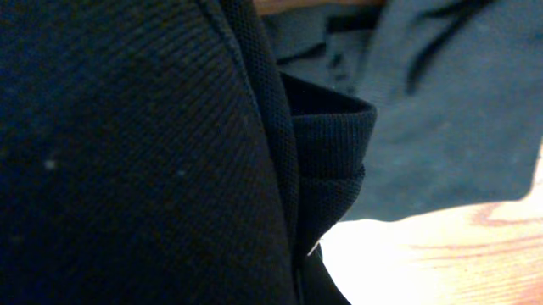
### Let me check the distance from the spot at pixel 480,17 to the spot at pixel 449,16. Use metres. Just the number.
0.019

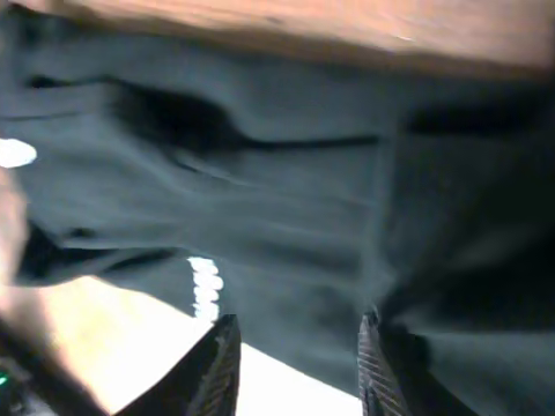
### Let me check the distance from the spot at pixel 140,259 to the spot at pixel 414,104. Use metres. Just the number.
0.177

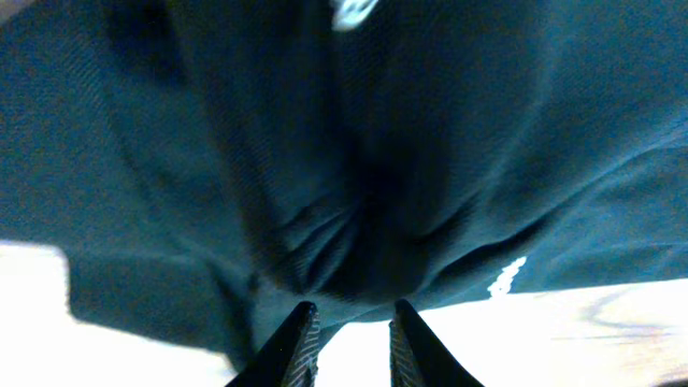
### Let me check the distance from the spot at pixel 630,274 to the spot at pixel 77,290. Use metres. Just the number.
0.291

